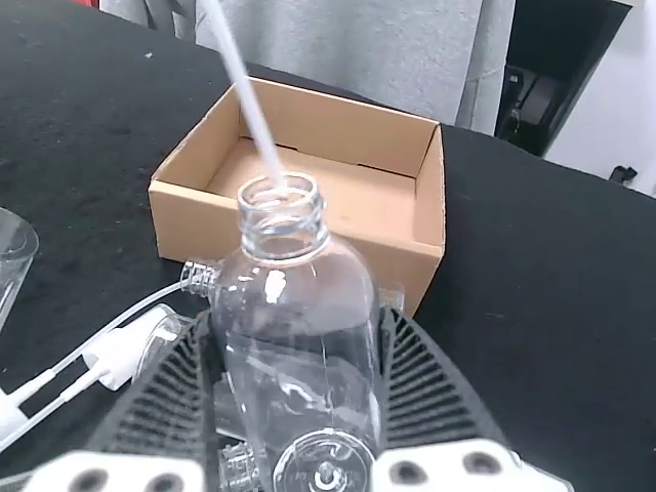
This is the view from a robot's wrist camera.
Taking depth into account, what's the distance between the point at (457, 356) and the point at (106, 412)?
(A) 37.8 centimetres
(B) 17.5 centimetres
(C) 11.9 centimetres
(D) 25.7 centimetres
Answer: (B) 17.5 centimetres
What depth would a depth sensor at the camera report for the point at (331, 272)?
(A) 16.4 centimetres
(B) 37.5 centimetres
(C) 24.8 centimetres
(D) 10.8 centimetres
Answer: (D) 10.8 centimetres
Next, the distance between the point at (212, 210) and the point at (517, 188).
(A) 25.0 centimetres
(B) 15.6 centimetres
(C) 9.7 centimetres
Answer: (A) 25.0 centimetres
